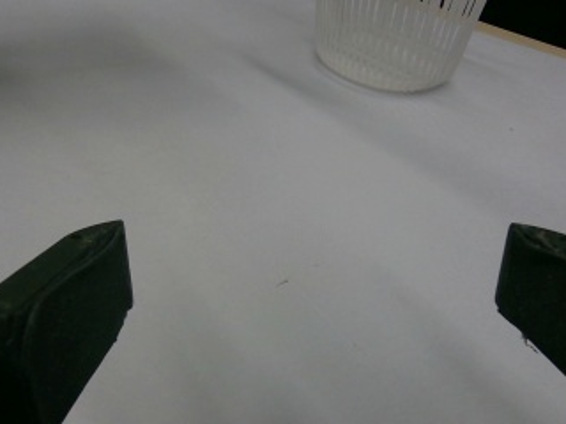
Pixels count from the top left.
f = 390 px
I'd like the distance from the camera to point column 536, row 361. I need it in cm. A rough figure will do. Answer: Roughly 15 centimeters
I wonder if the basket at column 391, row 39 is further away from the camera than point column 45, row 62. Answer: No
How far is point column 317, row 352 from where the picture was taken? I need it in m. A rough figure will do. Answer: Roughly 0.15 meters
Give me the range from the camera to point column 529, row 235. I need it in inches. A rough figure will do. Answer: Roughly 3 inches
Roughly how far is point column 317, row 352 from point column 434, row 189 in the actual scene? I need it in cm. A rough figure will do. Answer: Roughly 13 centimeters
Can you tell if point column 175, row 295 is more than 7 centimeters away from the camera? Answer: Yes
